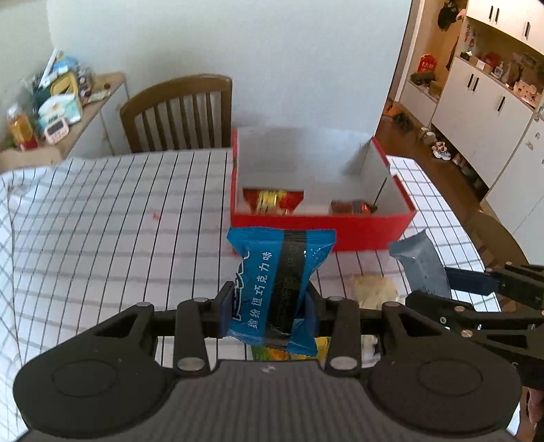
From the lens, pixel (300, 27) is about 0.862 m away.
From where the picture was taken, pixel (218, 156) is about 0.564 m away.
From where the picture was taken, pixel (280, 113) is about 1.195 m away.
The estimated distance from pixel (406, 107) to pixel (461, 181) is 1.133 m.
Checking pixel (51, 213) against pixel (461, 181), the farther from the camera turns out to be pixel (461, 181).
